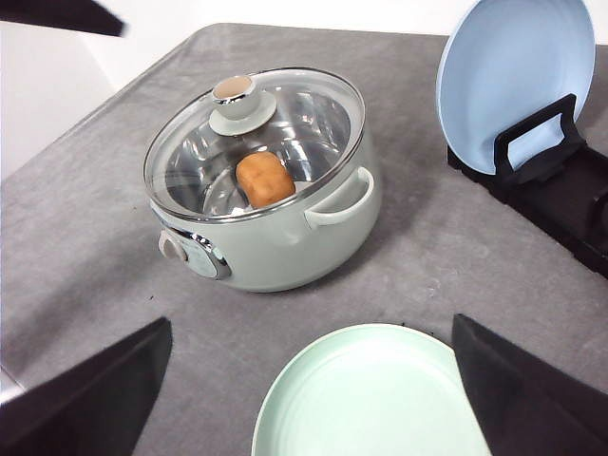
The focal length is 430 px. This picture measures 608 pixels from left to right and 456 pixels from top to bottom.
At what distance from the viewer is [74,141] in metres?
0.815

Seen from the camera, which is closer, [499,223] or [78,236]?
[499,223]

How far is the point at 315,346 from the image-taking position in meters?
0.398

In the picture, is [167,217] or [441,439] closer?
[441,439]

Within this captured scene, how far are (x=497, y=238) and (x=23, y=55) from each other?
1.453 m

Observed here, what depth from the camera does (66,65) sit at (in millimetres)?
1403

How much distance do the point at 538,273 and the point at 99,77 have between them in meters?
1.550

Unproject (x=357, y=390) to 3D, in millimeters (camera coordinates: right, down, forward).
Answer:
(40, 145, 381)

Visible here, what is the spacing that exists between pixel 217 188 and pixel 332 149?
0.149m

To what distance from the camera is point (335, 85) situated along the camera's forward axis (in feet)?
1.553

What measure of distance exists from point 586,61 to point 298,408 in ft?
1.552

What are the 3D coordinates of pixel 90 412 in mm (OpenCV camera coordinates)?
(-44, 37, 85)

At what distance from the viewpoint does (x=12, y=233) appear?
0.673 metres

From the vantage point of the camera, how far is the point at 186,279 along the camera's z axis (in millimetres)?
525

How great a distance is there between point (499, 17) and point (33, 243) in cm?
67.9

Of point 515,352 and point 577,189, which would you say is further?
point 577,189

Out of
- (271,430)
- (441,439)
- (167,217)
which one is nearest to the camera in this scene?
(441,439)

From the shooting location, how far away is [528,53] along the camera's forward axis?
0.468m

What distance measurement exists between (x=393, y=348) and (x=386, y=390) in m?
0.038

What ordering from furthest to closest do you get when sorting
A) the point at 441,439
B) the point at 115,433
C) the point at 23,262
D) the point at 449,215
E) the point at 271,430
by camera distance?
the point at 23,262
the point at 449,215
the point at 271,430
the point at 441,439
the point at 115,433

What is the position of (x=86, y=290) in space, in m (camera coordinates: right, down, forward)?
(-0.289, 0.082, 0.555)

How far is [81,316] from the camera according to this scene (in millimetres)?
527

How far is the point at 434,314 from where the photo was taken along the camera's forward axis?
419mm
